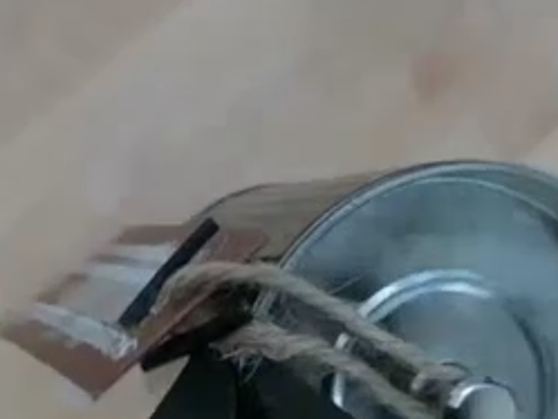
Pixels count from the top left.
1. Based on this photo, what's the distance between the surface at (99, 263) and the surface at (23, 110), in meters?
Just about 0.063 m.
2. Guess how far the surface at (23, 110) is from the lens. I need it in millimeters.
258 mm.
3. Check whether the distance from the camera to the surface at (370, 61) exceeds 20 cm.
yes
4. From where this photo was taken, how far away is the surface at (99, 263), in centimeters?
The surface at (99, 263) sits about 26.5 cm away.
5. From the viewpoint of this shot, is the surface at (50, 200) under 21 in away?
yes
